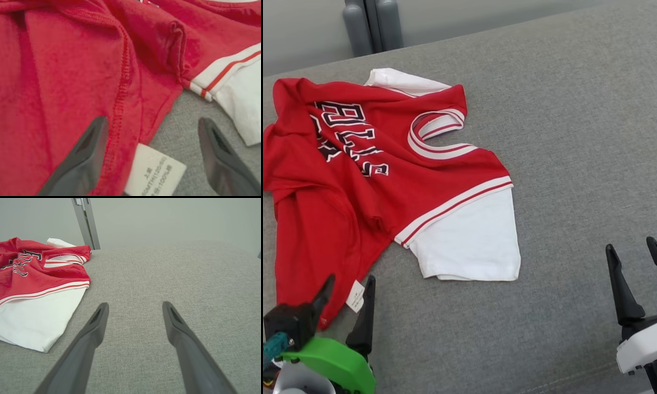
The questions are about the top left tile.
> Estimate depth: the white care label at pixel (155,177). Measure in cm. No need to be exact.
About 11 cm
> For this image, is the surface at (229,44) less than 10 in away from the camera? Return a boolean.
True
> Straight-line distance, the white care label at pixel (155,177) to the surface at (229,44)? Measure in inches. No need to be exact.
About 6 in
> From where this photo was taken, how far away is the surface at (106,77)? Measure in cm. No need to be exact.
About 15 cm
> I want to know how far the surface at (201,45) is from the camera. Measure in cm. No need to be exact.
About 18 cm
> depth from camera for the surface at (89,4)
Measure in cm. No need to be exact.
About 17 cm
